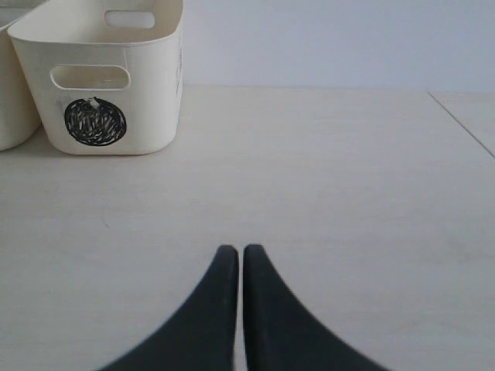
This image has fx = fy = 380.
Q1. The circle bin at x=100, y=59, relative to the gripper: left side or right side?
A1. left

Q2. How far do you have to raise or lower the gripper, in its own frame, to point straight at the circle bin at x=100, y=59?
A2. up 4.0 cm

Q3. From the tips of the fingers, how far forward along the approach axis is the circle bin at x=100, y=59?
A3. roughly 30.6 cm

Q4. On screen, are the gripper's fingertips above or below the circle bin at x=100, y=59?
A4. below

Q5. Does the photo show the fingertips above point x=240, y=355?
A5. yes

